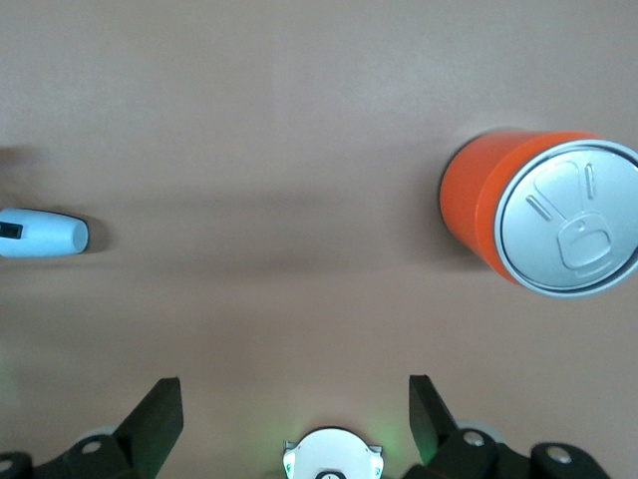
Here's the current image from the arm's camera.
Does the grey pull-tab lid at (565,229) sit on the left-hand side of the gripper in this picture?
Nope.
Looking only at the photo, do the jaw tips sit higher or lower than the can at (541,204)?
In the photo, the jaw tips appear lower than the can at (541,204).
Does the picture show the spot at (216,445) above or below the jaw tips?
In the picture, the spot at (216,445) is below the jaw tips.
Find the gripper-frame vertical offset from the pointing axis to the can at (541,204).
The gripper should go 7.1 centimeters up.
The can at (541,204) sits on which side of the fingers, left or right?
Right, that's it.
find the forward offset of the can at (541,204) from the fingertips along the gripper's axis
The can at (541,204) is 23.2 centimeters ahead.
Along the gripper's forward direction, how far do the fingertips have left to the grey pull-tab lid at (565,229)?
Approx. 23.2 centimeters.
